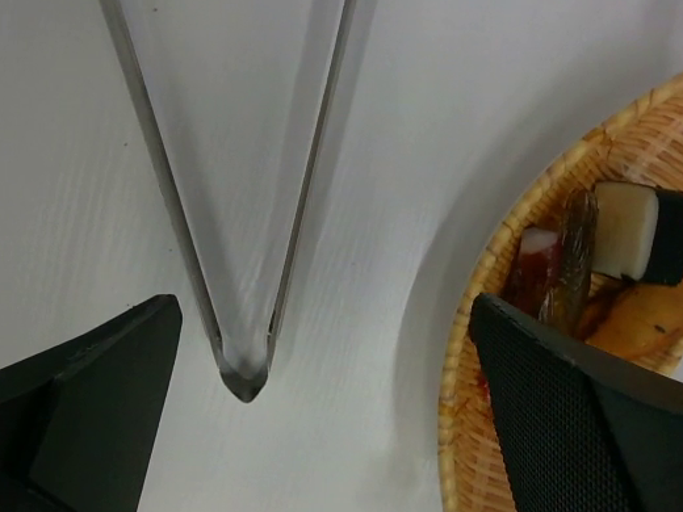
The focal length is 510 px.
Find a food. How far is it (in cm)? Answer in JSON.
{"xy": [645, 223], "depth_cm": 20.6}
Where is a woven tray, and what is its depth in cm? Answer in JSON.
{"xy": [669, 141], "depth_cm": 23.1}
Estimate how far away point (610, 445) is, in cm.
7.7
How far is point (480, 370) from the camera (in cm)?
24.7
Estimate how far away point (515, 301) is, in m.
0.238
